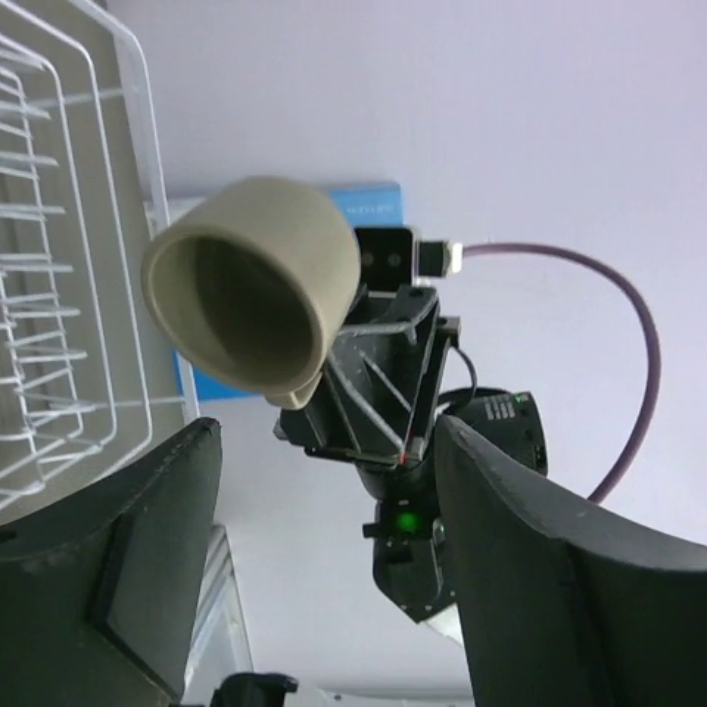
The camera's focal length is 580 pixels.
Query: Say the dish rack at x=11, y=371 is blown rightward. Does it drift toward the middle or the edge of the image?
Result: the middle
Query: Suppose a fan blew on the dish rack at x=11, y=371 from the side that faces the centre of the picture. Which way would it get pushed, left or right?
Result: left
